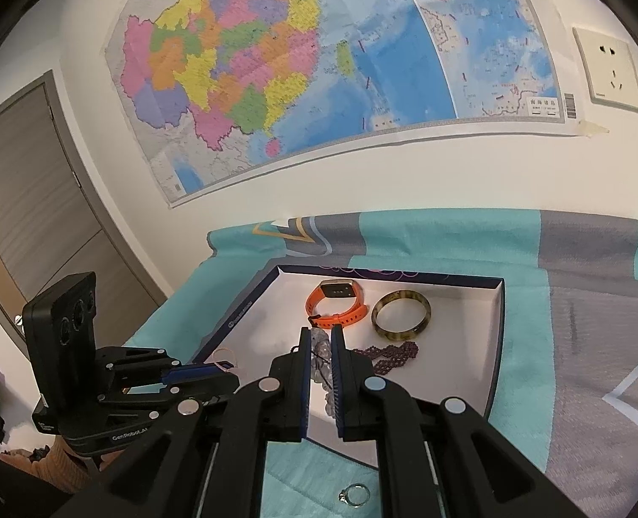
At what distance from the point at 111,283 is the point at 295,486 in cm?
144.3

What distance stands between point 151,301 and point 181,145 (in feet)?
3.731

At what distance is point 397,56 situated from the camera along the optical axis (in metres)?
0.216

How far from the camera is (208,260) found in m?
0.604

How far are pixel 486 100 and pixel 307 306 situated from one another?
31.5 cm

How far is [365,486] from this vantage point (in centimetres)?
13.3

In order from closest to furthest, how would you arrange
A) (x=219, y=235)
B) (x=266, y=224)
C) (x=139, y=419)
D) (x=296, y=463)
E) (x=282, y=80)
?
(x=139, y=419), (x=296, y=463), (x=282, y=80), (x=266, y=224), (x=219, y=235)

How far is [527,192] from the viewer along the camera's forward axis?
0.228 metres

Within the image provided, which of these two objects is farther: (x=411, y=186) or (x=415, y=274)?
(x=411, y=186)

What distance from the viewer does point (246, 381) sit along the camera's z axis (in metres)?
0.254

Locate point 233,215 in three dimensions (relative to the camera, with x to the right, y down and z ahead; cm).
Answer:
(-19.5, -10.1, 56.5)

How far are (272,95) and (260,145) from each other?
93 mm

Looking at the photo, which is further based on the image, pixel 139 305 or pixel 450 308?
pixel 139 305

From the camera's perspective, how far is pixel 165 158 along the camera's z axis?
22.23 inches

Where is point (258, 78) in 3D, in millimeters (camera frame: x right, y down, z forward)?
(-89, -271, 313)

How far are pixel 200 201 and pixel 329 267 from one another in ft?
1.469

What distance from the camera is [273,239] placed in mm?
502

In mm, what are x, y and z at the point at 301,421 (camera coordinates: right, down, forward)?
(-5, 47, 65)

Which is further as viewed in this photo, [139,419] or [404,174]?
[404,174]

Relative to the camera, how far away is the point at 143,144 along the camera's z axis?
22.85 inches

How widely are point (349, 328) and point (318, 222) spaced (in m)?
0.207

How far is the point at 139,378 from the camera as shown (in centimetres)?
15.6

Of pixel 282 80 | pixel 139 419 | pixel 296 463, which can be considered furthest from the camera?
pixel 282 80
